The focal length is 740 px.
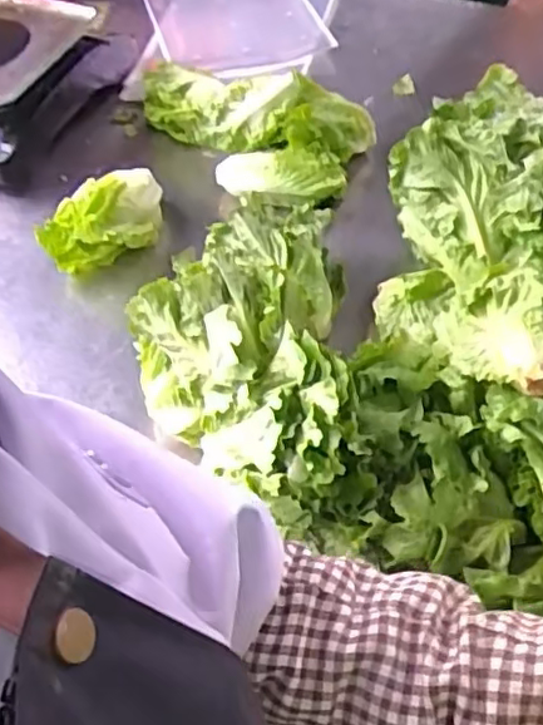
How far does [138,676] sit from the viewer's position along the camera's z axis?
0.731 ft

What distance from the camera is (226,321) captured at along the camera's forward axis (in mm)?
585

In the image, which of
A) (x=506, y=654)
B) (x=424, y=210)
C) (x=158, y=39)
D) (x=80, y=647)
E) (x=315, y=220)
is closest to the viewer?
(x=80, y=647)

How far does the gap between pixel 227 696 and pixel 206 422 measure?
37.7 centimetres

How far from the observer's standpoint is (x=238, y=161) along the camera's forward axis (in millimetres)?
909

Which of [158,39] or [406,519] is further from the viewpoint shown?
[158,39]

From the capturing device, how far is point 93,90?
3.545 feet

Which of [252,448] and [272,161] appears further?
[272,161]

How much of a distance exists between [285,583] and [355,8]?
3.612 feet

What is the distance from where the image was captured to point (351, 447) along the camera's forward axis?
0.565 m

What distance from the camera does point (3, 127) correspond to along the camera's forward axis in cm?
93.8

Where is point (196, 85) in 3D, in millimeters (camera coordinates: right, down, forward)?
(-94, -340, 965)

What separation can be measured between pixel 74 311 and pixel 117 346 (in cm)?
8.5

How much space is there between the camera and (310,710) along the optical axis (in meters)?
0.341

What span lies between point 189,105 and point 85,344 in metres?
0.350

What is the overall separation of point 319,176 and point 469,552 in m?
0.515

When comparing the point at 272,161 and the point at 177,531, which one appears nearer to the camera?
the point at 177,531

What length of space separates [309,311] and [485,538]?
0.274 m

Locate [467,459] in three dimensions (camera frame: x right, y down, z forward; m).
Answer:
(0.155, 0.079, 0.586)

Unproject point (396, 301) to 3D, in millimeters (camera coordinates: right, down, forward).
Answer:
(128, -59, 768)

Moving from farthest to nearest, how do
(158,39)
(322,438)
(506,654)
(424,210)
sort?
1. (158,39)
2. (424,210)
3. (322,438)
4. (506,654)

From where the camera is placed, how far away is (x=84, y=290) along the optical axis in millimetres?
883

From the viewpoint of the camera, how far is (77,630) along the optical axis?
209 mm
